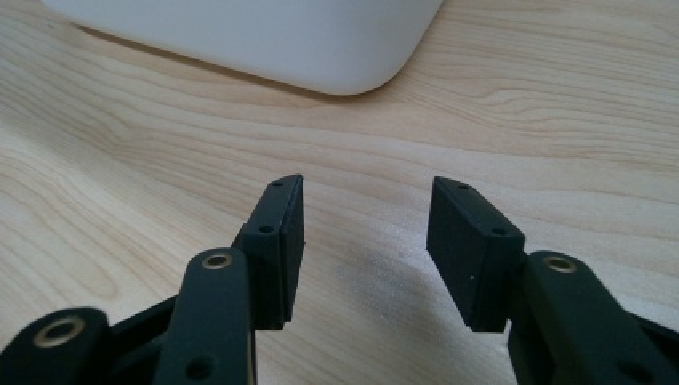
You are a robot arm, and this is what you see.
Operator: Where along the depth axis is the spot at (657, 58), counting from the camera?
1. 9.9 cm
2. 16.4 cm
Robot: 2
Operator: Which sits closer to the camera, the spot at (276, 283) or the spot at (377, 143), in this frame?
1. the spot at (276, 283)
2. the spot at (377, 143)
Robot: 1
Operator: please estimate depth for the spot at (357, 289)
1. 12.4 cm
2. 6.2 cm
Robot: 1
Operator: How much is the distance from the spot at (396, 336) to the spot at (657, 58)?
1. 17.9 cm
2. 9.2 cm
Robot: 1
